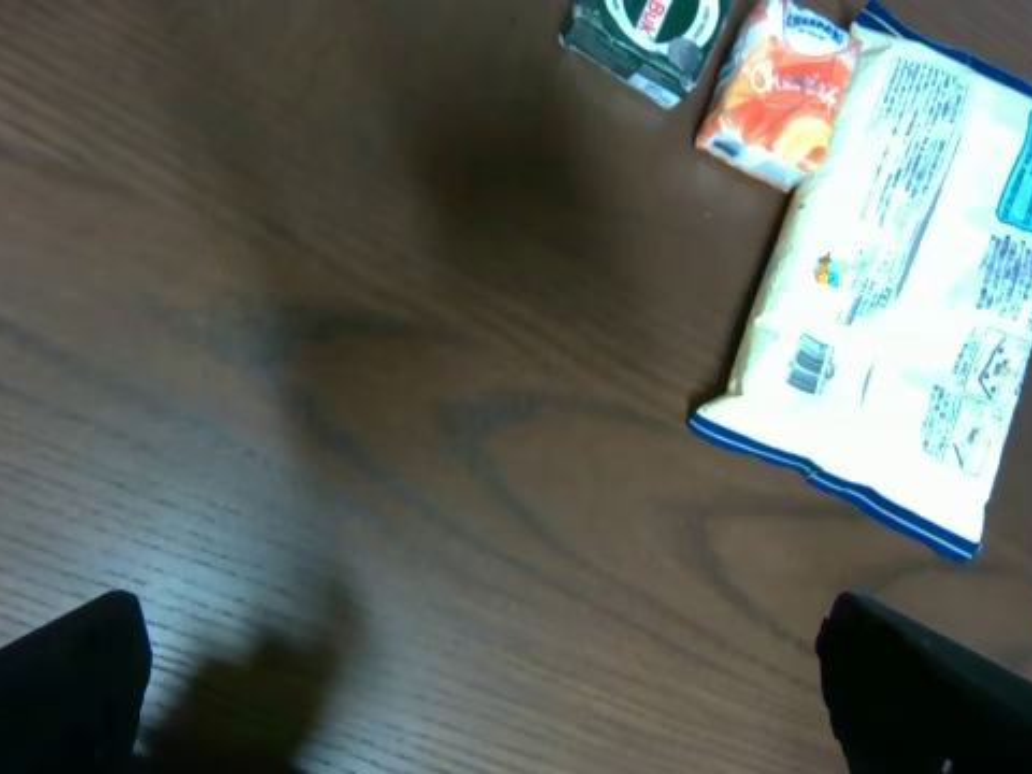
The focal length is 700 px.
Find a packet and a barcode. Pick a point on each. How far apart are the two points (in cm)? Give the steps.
Packet: at (790, 65), depth ≈ 30.1 cm
Barcode: at (809, 368), depth ≈ 29.5 cm
Offset in the image plane ≈ 13.2 cm
Depth offset = 30.1 - 29.5 = 0.6 cm
Distance = sqrt(offset in the image plane^2 + depth offset^2) = sqrt(13.2^2 + 0.6^2) = 13.2 cm
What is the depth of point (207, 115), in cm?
27.0
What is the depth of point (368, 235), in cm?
28.3
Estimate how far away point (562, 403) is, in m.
0.299
